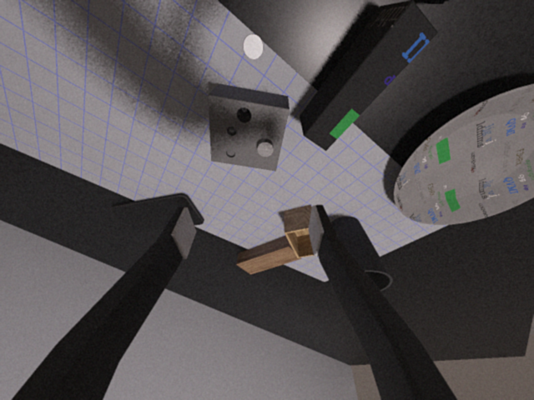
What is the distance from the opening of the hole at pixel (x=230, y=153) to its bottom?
About 0.4 cm.
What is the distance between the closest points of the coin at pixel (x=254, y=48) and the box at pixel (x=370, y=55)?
About 6.8 cm.
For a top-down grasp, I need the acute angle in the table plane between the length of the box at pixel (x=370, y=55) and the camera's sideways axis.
About 58°.
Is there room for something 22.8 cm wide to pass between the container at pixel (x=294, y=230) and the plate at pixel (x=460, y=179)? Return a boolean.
False
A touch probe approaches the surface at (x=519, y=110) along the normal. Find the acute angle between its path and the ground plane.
About 60°.
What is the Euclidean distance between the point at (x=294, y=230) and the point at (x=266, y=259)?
About 12.9 cm.
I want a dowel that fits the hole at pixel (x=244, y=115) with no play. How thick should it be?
About 1.4 cm.
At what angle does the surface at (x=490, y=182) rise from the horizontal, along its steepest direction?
About 1°.
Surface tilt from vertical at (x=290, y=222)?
About 0°.
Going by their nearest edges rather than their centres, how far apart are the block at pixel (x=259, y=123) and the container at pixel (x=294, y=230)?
About 10.9 cm.
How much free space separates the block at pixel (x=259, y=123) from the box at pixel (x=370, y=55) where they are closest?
About 1.7 cm.
